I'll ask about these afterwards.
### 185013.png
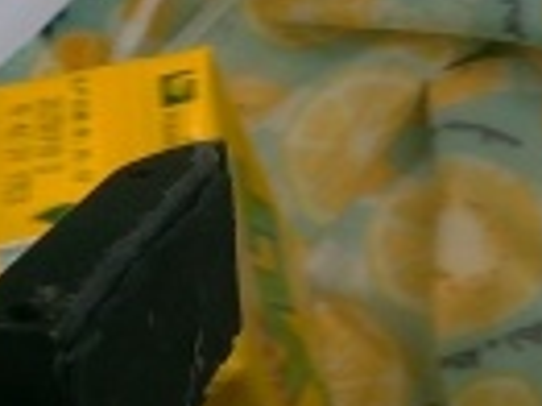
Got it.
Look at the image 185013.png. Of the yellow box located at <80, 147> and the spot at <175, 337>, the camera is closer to the spot at <175, 337>.
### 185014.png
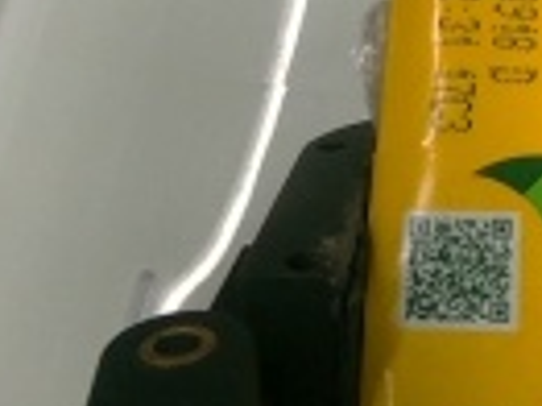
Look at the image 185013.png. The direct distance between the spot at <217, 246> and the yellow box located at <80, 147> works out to 0.08 m.
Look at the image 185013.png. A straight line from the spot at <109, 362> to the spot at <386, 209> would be 0.18 m long.
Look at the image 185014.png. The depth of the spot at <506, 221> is 0.08 m.
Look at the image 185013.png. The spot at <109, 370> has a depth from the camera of 0.07 m.
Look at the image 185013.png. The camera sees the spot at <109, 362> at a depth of 0.07 m.
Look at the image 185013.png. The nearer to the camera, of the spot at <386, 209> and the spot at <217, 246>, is the spot at <217, 246>.
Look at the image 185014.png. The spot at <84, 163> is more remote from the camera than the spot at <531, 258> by 0.15 m.
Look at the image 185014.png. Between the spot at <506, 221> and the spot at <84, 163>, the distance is 0.16 m.
